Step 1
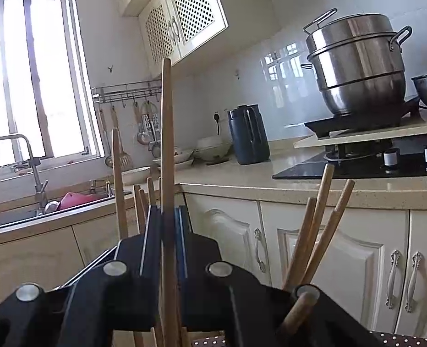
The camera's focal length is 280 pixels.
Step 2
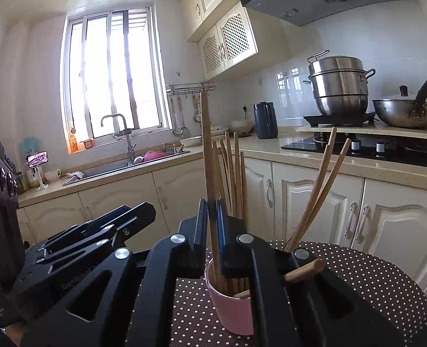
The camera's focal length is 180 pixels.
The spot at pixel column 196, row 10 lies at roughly 1025 mm from the camera.
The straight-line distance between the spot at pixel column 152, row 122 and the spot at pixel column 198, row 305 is 1516 mm.
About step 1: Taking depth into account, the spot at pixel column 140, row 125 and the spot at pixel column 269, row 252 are 1109 mm apart.
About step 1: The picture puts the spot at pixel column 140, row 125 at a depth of 1566 mm.
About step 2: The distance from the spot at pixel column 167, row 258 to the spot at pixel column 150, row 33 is 1910 mm.
